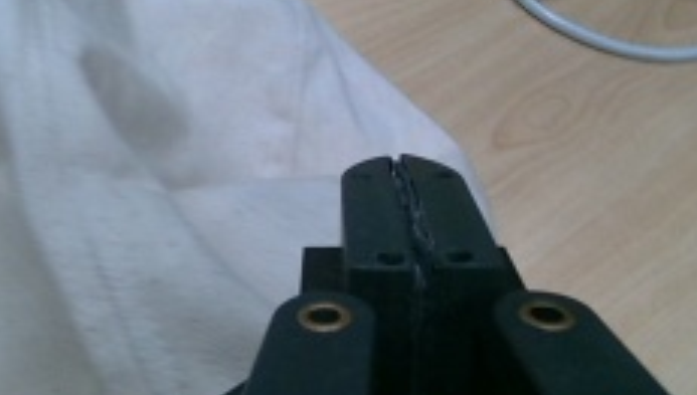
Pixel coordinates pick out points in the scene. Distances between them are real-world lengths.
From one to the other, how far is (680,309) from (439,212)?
17.1 centimetres

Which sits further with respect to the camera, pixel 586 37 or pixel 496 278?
pixel 586 37

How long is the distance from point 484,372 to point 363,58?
18.9 cm

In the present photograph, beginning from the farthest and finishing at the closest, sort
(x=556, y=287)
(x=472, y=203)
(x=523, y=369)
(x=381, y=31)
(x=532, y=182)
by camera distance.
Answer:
(x=381, y=31), (x=532, y=182), (x=556, y=287), (x=472, y=203), (x=523, y=369)

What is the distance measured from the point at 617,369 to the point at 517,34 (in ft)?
0.831

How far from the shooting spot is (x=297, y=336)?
70 millimetres

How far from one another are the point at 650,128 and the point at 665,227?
49mm

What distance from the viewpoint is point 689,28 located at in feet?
1.036

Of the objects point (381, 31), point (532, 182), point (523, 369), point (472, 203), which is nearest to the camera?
point (523, 369)

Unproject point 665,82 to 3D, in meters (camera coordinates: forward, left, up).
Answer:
(0.291, -0.139, 0.051)

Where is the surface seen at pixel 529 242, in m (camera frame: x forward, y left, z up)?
(0.234, -0.064, -0.016)

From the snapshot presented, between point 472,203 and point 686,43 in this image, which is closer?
point 472,203

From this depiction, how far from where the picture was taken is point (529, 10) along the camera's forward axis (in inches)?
11.97

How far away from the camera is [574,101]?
0.908 feet

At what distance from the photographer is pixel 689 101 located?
28.6cm

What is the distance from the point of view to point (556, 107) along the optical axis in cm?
27.3

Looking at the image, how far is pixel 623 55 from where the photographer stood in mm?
297

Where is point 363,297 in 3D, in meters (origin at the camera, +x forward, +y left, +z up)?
(0.082, -0.002, -0.012)

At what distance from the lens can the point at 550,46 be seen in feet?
0.966

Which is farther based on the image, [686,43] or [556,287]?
[686,43]

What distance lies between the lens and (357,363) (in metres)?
0.066

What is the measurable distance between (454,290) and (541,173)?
18.2 cm

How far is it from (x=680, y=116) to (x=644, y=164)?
0.037 metres
